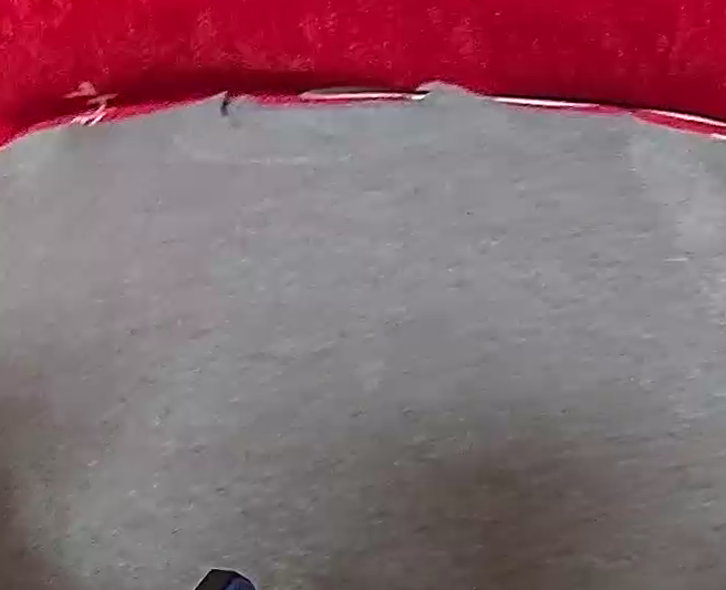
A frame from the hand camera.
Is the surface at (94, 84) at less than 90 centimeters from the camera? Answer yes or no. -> Yes
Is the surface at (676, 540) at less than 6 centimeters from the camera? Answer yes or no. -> No
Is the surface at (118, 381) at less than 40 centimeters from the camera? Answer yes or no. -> Yes
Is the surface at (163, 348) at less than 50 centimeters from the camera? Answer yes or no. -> Yes
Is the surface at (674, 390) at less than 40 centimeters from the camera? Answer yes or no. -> Yes
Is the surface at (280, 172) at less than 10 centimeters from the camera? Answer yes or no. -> No
